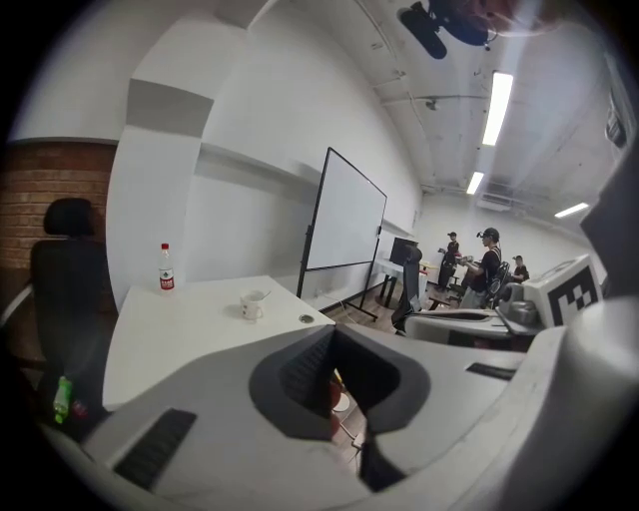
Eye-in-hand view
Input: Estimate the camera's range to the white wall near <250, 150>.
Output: approximately 0.79 meters
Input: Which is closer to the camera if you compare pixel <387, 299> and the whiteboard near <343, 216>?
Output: the whiteboard near <343, 216>
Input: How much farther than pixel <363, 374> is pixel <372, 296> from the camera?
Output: approximately 2.64 meters
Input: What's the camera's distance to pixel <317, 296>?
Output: approximately 1.66 meters
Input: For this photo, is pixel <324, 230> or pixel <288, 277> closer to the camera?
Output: pixel <324, 230>
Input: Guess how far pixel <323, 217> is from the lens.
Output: approximately 1.12 meters
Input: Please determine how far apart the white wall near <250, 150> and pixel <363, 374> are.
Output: approximately 1.13 meters
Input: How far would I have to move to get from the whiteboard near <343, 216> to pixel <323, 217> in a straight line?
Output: approximately 0.25 meters
